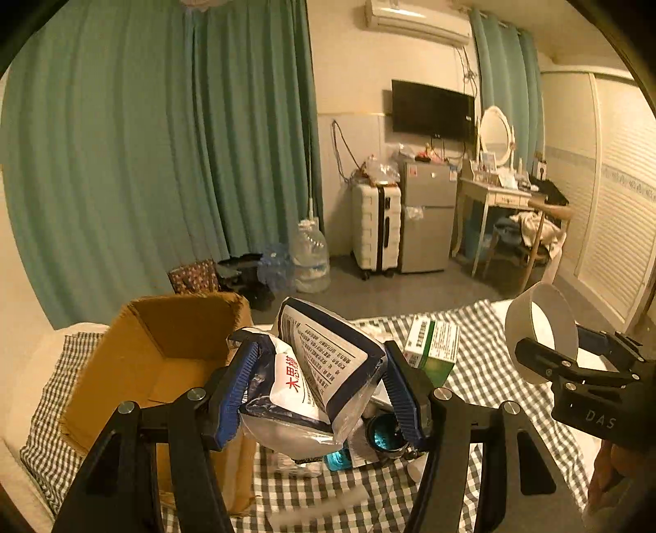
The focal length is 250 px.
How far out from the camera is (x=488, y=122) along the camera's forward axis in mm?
1377

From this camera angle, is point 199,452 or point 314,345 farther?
point 314,345

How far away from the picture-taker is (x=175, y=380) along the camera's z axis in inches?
14.47

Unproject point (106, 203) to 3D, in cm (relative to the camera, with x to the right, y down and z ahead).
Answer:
(-89.6, -33.2, 75.4)

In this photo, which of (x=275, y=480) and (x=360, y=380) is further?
(x=275, y=480)

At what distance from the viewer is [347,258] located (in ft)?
6.527

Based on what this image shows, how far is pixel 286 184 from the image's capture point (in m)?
1.817

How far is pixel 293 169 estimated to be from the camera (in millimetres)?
1785

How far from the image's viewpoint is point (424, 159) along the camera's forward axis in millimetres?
1398

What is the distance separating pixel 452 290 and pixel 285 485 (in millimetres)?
1634

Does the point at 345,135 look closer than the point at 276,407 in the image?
No

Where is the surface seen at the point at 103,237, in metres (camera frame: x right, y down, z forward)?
(-0.881, -0.181, 0.746)

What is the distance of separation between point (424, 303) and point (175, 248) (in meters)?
1.617

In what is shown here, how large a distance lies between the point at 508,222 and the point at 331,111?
4.697 feet

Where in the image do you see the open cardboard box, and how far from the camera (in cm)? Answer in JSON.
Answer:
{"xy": [163, 361], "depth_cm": 40.0}

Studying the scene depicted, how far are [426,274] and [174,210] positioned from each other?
5.876 feet

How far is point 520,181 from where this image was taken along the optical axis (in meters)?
1.442

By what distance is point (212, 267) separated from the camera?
1675 mm
